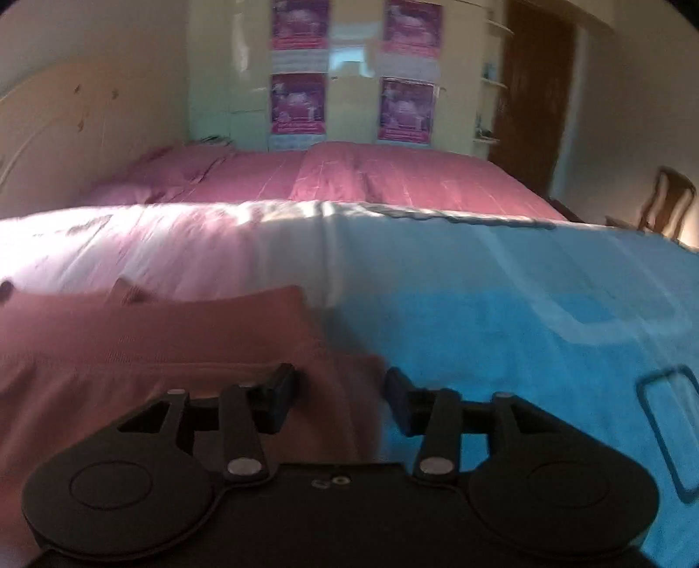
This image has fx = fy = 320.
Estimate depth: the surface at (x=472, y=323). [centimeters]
~23.1 centimeters
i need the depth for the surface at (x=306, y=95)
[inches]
~79.1 inches
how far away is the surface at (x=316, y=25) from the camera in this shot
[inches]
~65.4 inches
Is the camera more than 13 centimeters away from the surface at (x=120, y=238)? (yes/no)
yes
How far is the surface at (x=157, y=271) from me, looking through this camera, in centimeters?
~26.8 centimeters
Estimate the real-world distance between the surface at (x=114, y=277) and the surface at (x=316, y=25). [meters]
~2.334 meters
